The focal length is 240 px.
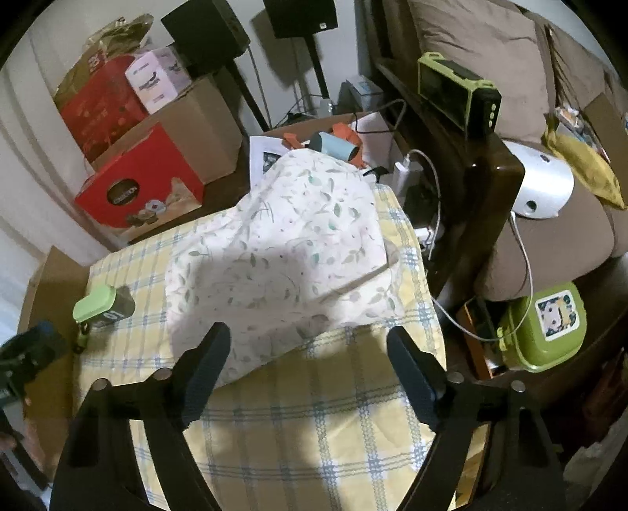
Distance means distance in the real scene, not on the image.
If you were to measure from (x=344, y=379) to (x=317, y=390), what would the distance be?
0.018 m

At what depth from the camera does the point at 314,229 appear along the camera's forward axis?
16.3 centimetres

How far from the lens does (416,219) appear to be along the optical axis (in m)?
0.371

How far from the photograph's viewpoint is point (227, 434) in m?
0.131

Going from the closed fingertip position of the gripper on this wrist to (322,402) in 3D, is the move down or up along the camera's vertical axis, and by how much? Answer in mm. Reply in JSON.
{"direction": "down", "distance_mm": 53}

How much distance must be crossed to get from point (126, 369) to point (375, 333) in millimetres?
242

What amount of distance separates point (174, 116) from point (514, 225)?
29.18 inches

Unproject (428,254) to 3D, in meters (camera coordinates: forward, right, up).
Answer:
(0.401, 0.218, 0.011)

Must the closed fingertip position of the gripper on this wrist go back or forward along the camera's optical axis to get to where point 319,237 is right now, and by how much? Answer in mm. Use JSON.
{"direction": "forward", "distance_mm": 31}

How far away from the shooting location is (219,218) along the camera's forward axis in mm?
223

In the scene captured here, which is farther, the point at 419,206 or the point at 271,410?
the point at 419,206

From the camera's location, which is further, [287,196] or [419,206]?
[419,206]

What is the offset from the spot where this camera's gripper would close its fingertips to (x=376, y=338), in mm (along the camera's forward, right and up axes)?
(12, 41, -13)

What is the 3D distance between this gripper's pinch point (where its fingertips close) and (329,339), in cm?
2.9

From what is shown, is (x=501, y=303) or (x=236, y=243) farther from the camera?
(x=501, y=303)

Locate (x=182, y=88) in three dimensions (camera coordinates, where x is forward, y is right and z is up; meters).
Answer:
(0.430, -0.318, 0.434)

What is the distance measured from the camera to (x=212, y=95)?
507 millimetres

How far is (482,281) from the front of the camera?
358mm

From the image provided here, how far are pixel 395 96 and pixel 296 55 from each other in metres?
0.409

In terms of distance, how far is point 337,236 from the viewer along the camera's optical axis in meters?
0.152

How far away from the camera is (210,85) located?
0.501 m

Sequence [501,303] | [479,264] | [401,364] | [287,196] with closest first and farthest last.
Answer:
[401,364] → [287,196] → [479,264] → [501,303]

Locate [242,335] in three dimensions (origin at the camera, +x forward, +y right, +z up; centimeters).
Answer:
(13.3, -3.9, -4.4)

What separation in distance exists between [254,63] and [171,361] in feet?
2.970

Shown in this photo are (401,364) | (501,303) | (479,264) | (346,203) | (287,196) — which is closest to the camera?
(401,364)

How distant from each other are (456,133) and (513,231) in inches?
8.48

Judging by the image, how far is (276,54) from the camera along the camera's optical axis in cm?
60.6
